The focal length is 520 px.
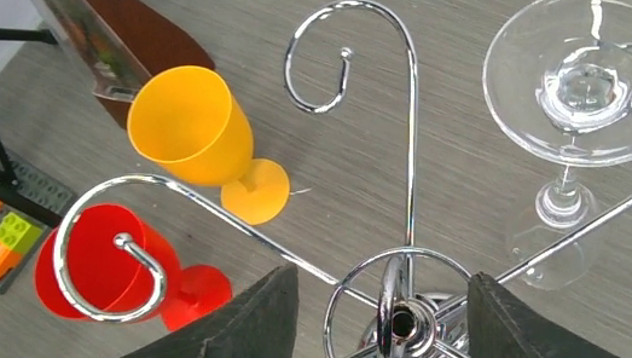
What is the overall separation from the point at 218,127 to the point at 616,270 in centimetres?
38.6

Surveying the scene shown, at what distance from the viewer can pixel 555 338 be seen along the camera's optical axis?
0.087 m

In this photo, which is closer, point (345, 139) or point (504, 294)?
point (504, 294)

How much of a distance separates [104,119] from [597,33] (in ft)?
1.932

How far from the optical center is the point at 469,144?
0.533m

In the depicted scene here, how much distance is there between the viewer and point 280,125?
1.952ft

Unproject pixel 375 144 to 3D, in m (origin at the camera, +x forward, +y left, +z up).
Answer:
(0.558, -0.064, 0.036)

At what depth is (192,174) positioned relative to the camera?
0.439 meters

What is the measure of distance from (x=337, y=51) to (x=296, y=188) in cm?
17.2

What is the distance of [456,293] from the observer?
477 mm

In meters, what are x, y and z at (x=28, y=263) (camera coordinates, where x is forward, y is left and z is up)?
(0.601, 0.307, -0.092)

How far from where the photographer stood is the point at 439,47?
58.6cm

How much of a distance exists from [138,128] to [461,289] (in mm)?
312

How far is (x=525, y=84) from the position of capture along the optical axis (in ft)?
0.571

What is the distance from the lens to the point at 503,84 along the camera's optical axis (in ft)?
0.576

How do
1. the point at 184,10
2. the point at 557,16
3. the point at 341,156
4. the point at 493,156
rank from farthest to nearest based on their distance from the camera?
the point at 184,10
the point at 341,156
the point at 493,156
the point at 557,16

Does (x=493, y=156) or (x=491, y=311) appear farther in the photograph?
(x=493, y=156)
